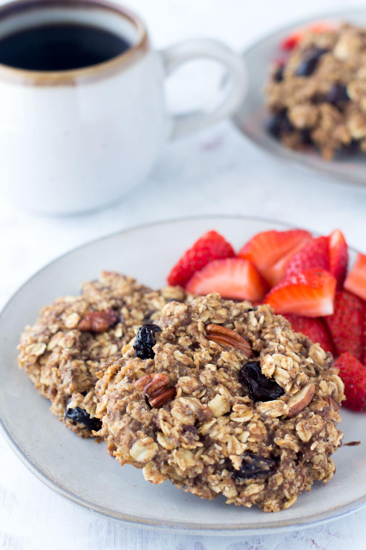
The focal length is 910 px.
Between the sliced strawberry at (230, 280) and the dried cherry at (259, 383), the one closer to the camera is the dried cherry.
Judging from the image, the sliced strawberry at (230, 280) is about 0.032 metres long.
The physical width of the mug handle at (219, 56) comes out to 0.042 metres.
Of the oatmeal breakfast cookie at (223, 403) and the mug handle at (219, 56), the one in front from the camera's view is the oatmeal breakfast cookie.
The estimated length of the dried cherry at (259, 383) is 0.017 metres.
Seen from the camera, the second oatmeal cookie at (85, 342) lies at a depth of 0.360 metres.
